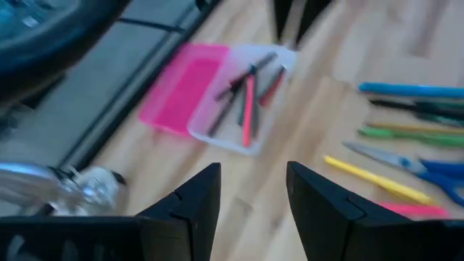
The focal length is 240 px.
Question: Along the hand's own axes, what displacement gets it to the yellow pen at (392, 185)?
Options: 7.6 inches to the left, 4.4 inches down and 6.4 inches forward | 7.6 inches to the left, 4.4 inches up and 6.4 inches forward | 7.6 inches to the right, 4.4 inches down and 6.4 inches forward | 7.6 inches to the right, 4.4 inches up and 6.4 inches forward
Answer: 7.6 inches to the right, 4.4 inches down and 6.4 inches forward

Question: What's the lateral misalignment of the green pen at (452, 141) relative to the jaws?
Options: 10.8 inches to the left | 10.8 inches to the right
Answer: 10.8 inches to the right

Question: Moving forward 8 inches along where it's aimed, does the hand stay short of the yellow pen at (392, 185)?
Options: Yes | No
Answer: No

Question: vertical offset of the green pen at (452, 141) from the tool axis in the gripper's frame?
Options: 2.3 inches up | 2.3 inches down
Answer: 2.3 inches down

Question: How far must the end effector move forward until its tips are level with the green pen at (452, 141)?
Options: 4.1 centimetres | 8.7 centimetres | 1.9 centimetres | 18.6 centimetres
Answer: 18.6 centimetres

